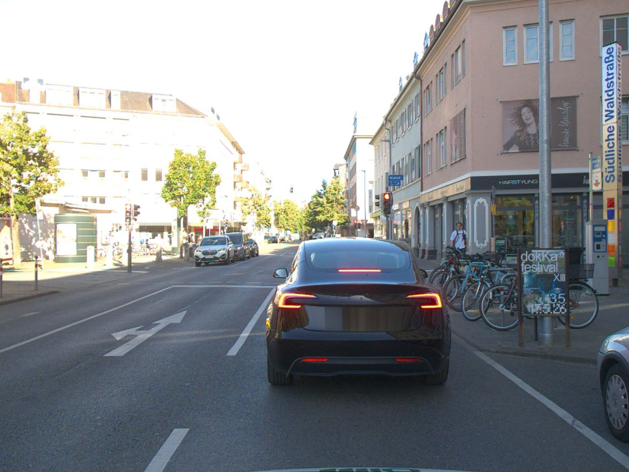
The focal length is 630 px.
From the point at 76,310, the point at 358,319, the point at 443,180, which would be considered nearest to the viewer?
the point at 358,319

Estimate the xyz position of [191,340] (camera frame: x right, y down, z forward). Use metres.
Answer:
(-1.79, 1.44, 9.29)

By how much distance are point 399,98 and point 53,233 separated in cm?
2578

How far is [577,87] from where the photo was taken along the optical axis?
25690 millimetres

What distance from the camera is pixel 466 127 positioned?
28.1 m

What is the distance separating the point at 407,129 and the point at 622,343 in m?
41.7

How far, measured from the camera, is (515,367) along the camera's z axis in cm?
733

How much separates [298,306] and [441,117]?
2917cm

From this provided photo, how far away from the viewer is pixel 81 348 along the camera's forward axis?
29.0 feet

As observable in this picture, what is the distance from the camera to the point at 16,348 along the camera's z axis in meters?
8.95

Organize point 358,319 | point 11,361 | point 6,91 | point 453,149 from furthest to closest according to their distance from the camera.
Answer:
1. point 6,91
2. point 453,149
3. point 11,361
4. point 358,319

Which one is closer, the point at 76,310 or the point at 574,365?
the point at 574,365

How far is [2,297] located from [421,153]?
2774cm

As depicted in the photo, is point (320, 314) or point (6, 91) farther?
point (6, 91)

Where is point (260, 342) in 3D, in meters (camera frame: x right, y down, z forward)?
(-0.76, 1.44, 9.09)

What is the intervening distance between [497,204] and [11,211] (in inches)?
971

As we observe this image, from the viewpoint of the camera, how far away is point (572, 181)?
25676mm

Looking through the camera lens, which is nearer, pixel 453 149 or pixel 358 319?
pixel 358 319

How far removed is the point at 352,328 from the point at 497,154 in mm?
22810

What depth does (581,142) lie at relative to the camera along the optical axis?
84.2ft

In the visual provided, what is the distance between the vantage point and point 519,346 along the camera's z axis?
328 inches

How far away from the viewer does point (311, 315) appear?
5.74 m

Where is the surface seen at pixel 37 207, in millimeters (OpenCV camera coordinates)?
(-14720, -1461, 34262)
